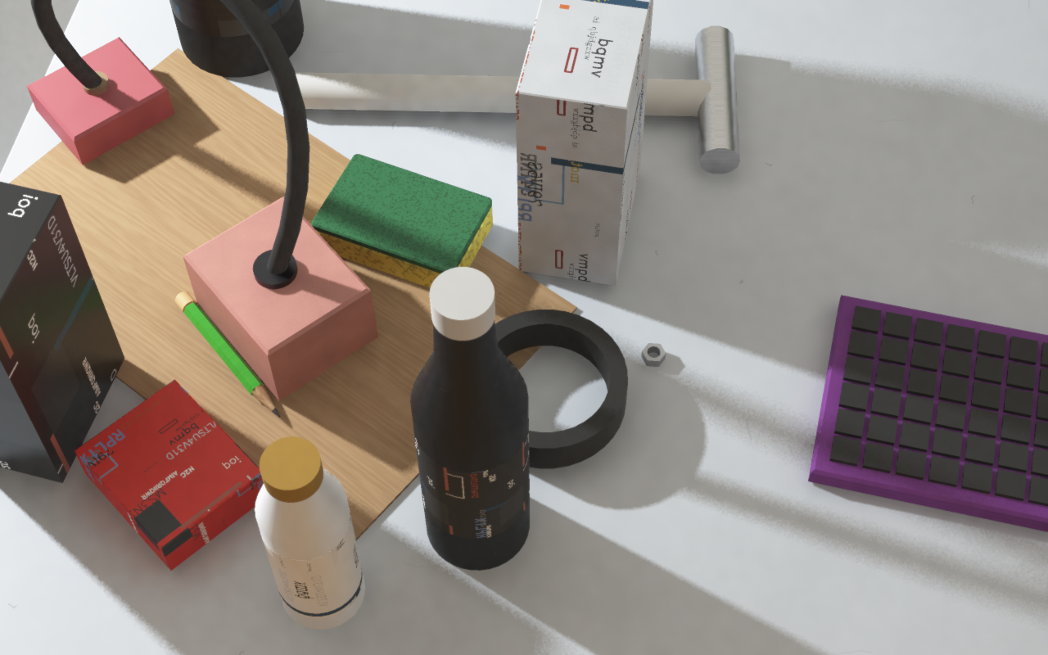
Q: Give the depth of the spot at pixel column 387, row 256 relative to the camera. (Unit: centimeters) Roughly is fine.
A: ~102 cm
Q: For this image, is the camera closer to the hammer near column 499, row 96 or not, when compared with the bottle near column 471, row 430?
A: no
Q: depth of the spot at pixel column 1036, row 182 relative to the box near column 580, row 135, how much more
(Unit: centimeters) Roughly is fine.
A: ~16 cm
